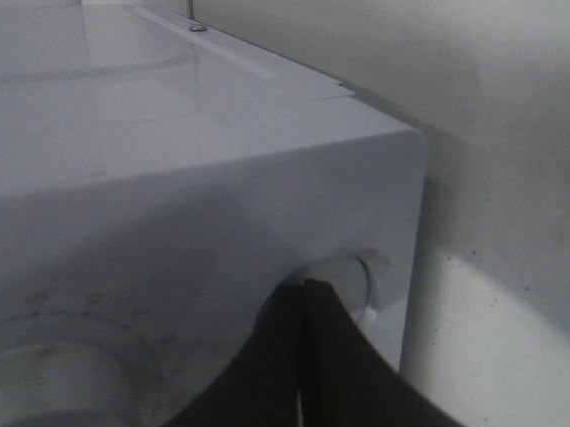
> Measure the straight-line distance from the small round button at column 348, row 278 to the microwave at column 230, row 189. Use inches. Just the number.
1.6
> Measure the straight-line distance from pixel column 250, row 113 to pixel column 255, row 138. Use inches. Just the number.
0.7
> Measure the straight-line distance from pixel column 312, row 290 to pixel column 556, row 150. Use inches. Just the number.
2.4
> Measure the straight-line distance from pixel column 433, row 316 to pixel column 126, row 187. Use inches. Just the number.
4.2
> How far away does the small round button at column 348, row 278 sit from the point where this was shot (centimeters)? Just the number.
12.1
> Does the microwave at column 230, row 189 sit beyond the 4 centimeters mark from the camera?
yes
